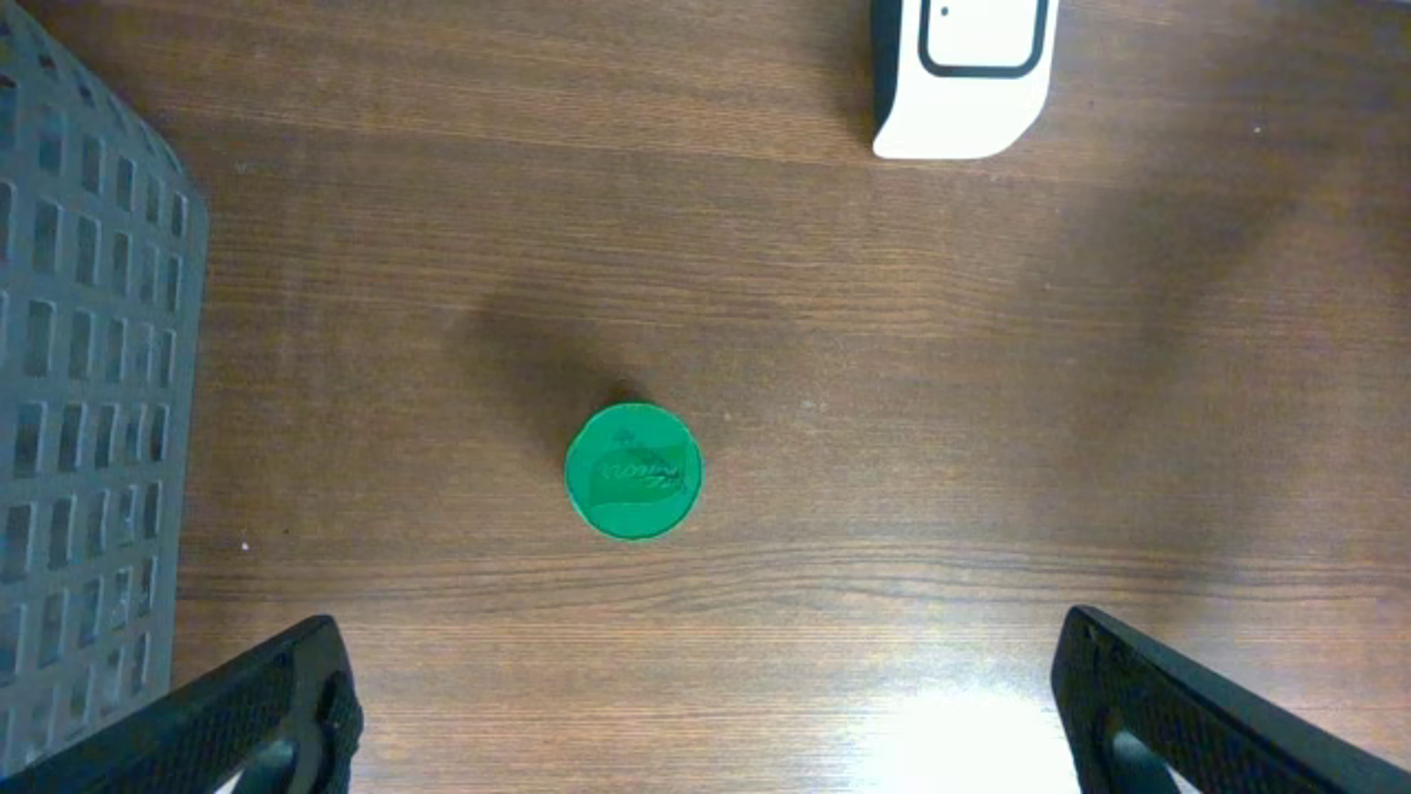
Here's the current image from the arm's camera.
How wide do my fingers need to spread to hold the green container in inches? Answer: I'd estimate 2.5 in.
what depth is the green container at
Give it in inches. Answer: Somewhere near 13.4 in.
